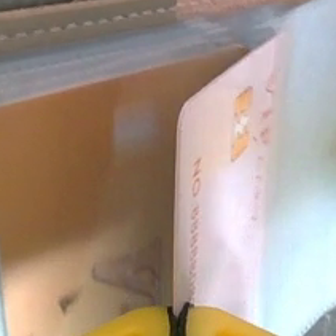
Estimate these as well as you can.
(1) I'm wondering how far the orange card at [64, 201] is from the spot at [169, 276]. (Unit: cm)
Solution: approx. 3.0 cm
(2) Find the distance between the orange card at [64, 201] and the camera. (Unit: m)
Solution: approx. 0.111 m
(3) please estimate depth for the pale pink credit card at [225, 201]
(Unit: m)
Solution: approx. 0.126 m
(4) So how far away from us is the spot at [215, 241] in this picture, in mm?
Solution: approx. 126 mm
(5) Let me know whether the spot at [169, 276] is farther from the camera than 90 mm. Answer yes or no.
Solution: yes
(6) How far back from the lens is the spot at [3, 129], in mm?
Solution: approx. 100 mm
